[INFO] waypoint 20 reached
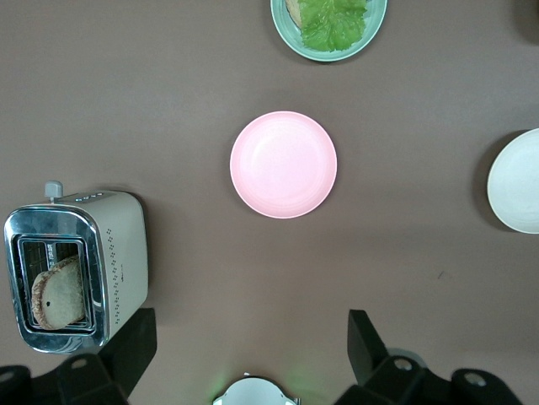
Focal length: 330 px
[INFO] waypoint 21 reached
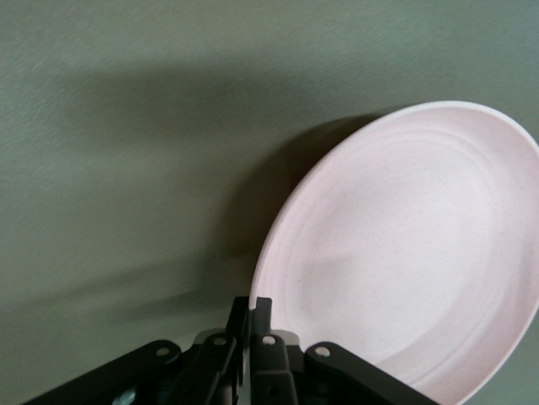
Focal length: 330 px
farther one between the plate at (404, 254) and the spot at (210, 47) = The plate at (404, 254).
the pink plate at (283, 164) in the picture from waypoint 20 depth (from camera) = 62.7 cm.
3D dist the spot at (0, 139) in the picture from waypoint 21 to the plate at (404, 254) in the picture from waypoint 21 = 20.4 cm.
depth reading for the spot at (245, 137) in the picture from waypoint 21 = 15.2 cm.
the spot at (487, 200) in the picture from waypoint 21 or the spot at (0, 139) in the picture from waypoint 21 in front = The spot at (0, 139) in the picture from waypoint 21.
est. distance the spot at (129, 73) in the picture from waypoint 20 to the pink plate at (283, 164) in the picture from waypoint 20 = 33.7 cm.
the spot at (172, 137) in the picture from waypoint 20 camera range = 63.0 cm.
